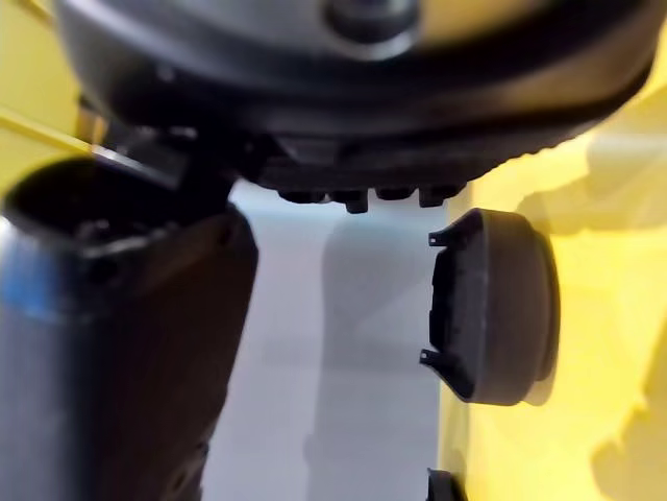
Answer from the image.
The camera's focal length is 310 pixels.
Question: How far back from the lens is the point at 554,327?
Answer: 7.5in

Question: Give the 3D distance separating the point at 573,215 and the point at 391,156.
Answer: 6.6in

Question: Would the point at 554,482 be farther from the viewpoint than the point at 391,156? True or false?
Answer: true

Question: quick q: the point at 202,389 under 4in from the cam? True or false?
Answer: true

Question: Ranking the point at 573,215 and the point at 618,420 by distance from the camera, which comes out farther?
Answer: the point at 573,215

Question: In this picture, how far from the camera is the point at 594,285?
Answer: 6.2in

